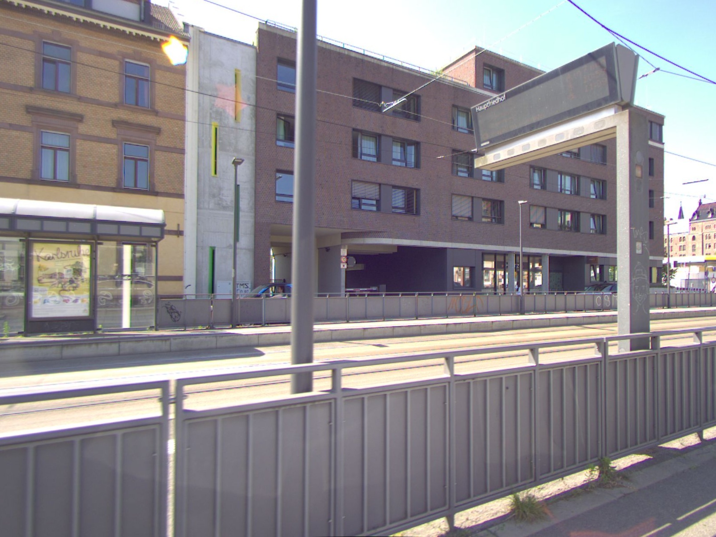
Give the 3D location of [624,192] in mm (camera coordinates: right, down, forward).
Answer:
(2160, -591, 3505)

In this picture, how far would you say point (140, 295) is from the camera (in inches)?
809

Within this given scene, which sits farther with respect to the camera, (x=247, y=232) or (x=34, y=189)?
(x=247, y=232)

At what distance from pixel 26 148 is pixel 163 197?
5.33 meters

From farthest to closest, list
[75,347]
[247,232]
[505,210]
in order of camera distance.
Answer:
[505,210], [247,232], [75,347]

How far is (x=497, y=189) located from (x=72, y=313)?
27.6 metres

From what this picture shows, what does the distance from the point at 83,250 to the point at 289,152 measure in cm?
1113

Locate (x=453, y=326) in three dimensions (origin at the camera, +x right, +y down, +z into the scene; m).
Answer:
(3.11, 1.81, 14.11)

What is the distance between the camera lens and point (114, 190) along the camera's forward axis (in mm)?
20107

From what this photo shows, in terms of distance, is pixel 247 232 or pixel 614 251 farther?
pixel 247 232

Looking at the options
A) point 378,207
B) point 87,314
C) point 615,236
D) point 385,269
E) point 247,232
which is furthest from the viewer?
point 385,269

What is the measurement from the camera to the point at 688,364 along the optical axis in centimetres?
374

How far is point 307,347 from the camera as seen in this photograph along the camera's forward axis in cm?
1027

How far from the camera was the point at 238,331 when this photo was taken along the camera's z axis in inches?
424

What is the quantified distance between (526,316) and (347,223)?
1270 centimetres

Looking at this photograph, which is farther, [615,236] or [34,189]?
[34,189]

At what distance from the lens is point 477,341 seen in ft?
37.8

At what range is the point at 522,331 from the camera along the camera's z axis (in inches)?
539

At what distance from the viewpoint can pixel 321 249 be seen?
30.3 m

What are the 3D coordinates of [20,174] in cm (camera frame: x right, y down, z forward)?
(-1377, -367, 1847)

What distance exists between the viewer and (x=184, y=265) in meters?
21.5

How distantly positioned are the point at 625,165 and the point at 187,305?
11.4 metres

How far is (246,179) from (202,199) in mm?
2465
